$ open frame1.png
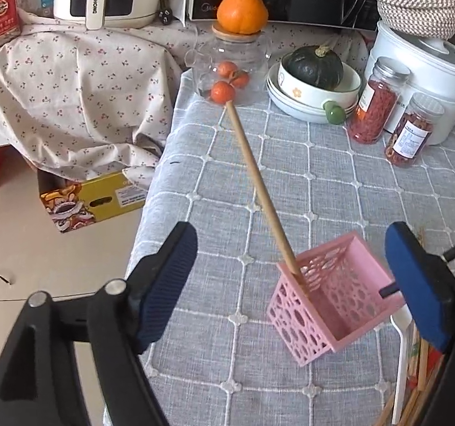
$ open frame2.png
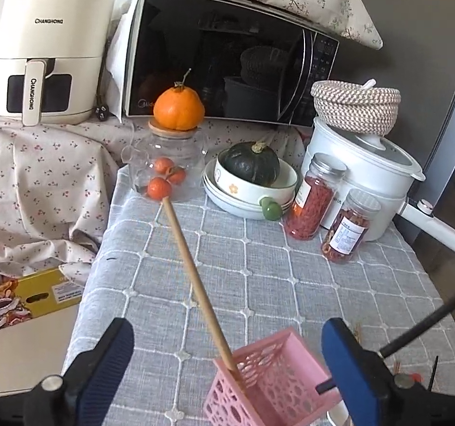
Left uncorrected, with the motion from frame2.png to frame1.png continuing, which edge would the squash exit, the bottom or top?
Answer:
top
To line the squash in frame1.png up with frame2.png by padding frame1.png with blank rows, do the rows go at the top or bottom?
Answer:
top
